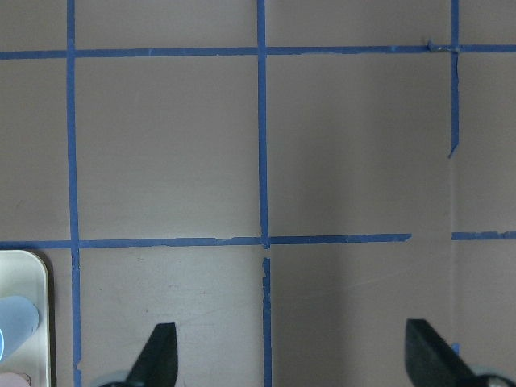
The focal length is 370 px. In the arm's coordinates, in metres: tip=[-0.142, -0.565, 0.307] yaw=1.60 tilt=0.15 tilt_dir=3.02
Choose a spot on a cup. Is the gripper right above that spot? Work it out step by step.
Cup: pixel (18, 312)
Where the gripper would land: (267, 248)
Gap right in the image: about -0.291 m
Gap up in the image: about -0.064 m
Image right, in the arm's axes = (cos(yaw), sin(yaw)) = (cos(1.60), sin(1.60)) = (-0.029, 1.000)
Image up, in the arm's axes = (-sin(yaw), cos(yaw)) = (-1.000, -0.029)
Move = gap right * image right + gap up * image up = -0.291 * (-0.029, 1.000) + (-0.064) * (-1.000, -0.029) = (0.072, -0.289) m
Goal = tip + move = (-0.142, -0.565) + (0.072, -0.289) = (-0.070, -0.854) m
Distance to move = sqrt(0.072^2 + (-0.289)^2) = 0.298 m
Lined up (within 0.02 m)? 0.298 >= 0.02, so no
